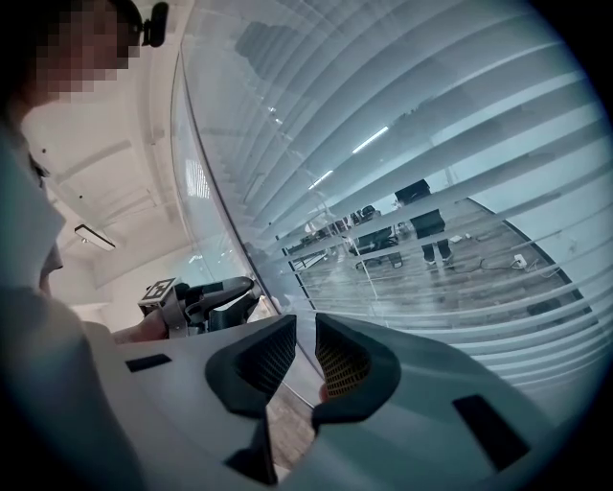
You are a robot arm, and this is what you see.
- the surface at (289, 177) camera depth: 139 mm
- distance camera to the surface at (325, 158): 105 mm
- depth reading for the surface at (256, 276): 228 mm
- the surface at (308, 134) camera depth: 104 mm
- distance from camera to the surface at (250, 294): 236 mm
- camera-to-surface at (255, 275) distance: 228 mm
